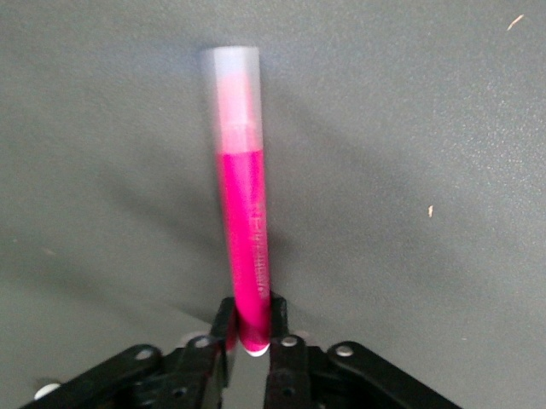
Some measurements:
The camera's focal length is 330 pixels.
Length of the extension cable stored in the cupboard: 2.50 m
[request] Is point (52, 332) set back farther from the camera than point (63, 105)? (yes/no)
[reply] Yes.
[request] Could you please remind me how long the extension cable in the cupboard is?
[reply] 2.50 m
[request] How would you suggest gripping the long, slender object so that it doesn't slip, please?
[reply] Gently but firmly, around the middle of its body
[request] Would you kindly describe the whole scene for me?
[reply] A bright pink marker with a pale, translucent cap appears upright in the picture, with its lower end between two black gripper jaws. Behind it is a plain grey surface with soft shadows and a few tiny light-coloured bits. The marker looks slightly blurred.
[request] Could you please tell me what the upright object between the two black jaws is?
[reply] A pink marker with a translucent cap
